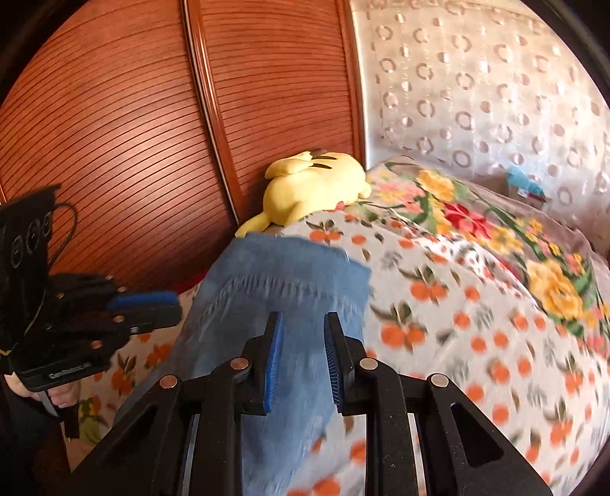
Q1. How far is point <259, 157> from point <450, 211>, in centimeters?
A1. 76 centimetres

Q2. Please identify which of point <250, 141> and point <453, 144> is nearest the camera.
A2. point <250, 141>

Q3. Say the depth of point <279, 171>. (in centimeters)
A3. 74 centimetres

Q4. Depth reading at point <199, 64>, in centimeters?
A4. 48 centimetres

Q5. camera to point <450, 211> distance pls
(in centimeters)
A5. 79 centimetres

